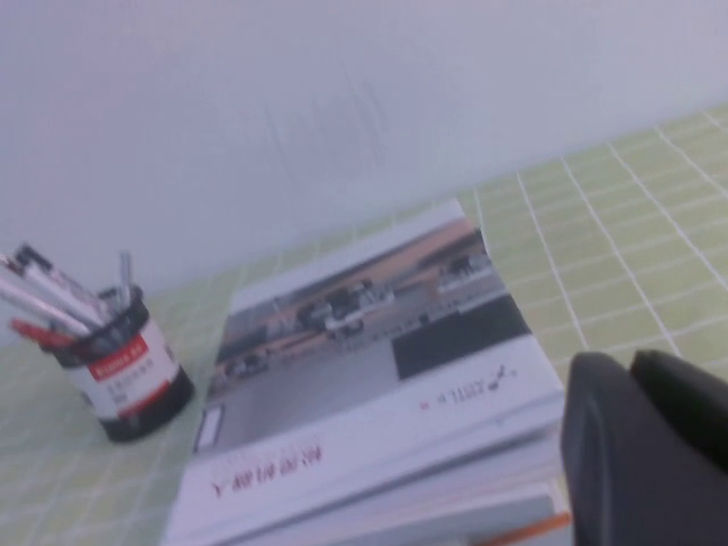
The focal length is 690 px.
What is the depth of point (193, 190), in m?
0.806
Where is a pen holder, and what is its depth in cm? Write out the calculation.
Location: (126, 377)
Opposite edges: (100, 328), (165, 423)
Span in the image = √((165 − 100)² + (423 − 328)²) = 115 px
Actual span ≈ 10.0 cm
Distance = focal length × actual span / span in the image = 690 × 10.0 / 115 = 60.0 cm
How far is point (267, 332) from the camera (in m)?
0.515
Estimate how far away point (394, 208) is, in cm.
80.1
